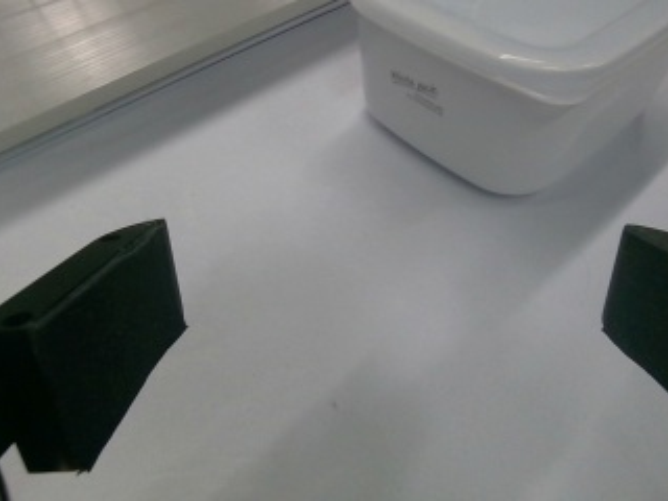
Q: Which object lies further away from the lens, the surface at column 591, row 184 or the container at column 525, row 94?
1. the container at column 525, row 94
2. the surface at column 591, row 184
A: 2
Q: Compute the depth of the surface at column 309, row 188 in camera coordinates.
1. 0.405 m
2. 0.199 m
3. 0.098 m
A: 2
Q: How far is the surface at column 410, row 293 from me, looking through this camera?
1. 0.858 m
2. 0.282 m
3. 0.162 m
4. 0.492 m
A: 3
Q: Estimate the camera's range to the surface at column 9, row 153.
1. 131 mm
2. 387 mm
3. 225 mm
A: 3
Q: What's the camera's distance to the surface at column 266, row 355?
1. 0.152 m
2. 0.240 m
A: 1
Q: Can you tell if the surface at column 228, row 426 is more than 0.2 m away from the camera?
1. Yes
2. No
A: 2
